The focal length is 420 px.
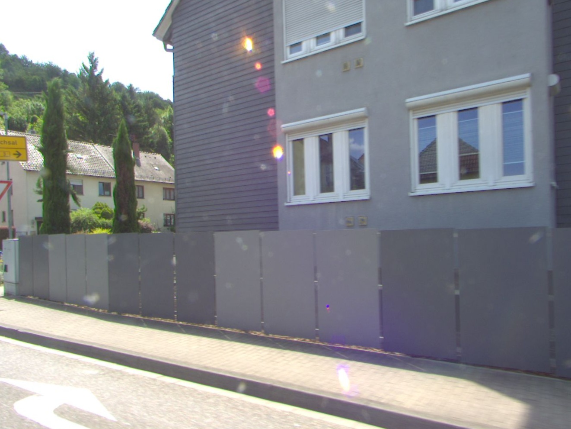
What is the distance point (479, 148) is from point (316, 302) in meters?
3.34

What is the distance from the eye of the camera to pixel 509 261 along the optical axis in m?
4.27

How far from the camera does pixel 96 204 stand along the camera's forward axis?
39.0 m

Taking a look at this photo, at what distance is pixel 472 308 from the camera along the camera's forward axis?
446cm

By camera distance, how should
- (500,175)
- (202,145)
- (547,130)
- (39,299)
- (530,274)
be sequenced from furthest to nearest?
(202,145), (39,299), (500,175), (547,130), (530,274)

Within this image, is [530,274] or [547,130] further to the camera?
[547,130]

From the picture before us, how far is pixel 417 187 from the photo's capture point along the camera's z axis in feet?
22.3

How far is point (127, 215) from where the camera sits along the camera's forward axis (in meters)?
14.2

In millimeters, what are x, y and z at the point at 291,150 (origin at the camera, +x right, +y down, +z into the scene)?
(122, -1188, 8310)

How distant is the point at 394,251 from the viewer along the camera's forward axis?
4992 mm

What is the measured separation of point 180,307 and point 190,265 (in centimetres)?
72

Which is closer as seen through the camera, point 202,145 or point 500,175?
point 500,175

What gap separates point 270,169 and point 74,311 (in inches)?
195

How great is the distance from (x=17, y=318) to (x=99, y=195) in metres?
37.0

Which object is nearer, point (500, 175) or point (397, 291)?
point (397, 291)

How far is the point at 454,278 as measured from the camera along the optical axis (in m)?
4.57

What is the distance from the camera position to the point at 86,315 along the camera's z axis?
7.72 metres

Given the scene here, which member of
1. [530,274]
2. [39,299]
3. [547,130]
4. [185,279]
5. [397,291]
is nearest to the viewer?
[530,274]

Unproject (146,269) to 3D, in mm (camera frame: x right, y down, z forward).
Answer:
(-2414, 921, 7481)

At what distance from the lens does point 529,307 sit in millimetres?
4150

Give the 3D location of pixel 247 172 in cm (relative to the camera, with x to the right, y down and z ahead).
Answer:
(-91, -98, 1040)

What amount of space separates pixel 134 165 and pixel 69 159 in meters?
2.10

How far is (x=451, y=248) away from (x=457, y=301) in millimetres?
558
